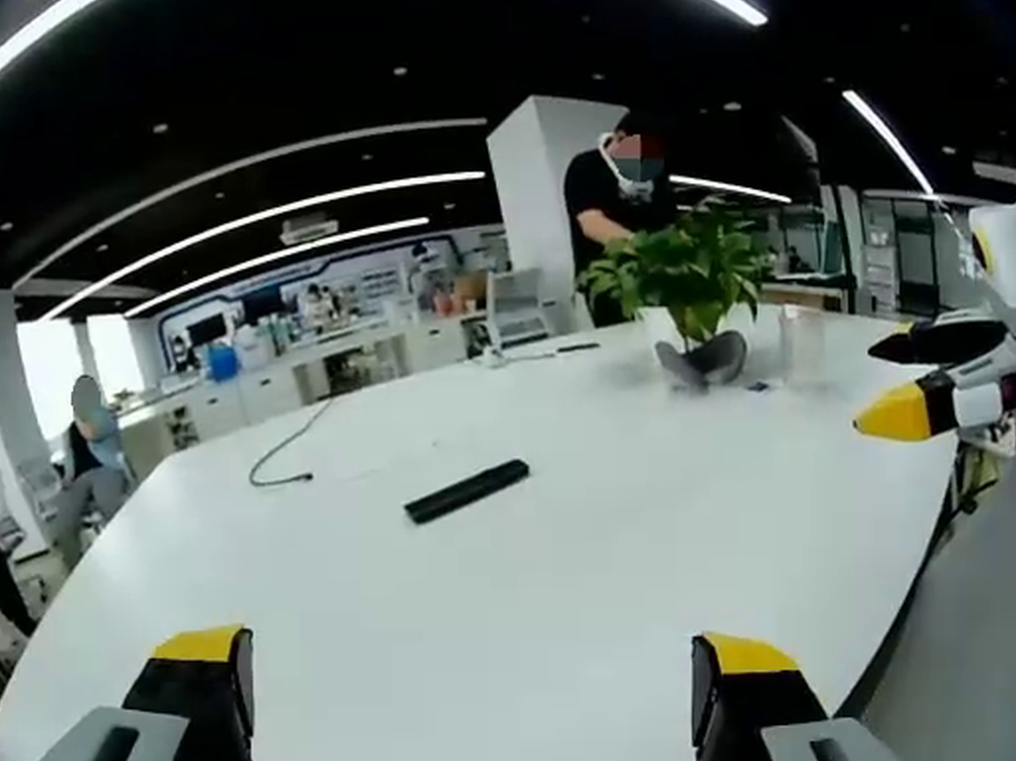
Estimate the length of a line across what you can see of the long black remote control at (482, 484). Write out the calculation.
Actual size: about 14.8 cm
Endpoints: (410, 515), (526, 466)
Apparent size = sqrt((526 - 410)^2 + (515 - 466)^2) = 126 px
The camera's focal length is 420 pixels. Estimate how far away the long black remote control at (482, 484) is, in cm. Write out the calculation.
Depth = focal length * actual size / apparent size = 420 * 14.8 / 126 = 49.3 cm
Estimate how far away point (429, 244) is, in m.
5.647
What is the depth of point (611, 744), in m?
0.172
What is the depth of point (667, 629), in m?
0.239
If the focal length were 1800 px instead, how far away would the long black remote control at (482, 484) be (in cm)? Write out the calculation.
Depth = focal length * actual size / apparent size = 1800 * 14.8 / 126 = 211.4 cm
